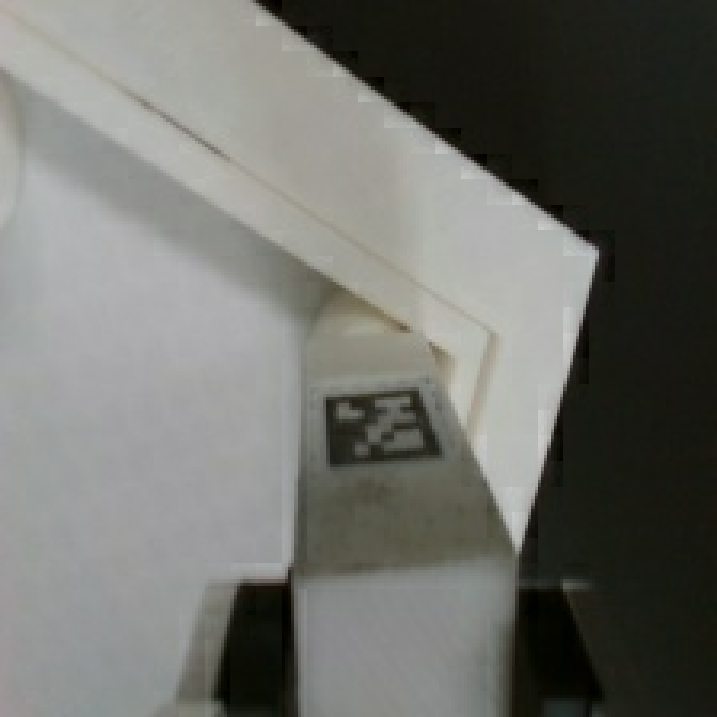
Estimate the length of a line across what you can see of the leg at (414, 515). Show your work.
True size ≈ 2.7 cm
Edge pixels: (299, 515), (497, 515)
Size in pixels = 497 - 299 = 198 px
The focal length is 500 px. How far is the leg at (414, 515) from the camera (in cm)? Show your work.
Depth = focal length · true size / size in pixels = 500 · 2.7 / 198 = 6.8 cm
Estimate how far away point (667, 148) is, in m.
0.155
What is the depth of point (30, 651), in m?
0.160
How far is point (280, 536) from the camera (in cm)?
16.2
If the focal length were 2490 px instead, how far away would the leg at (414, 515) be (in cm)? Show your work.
Depth = focal length · true size / size in pixels = 2490 · 2.7 / 198 = 34.0 cm
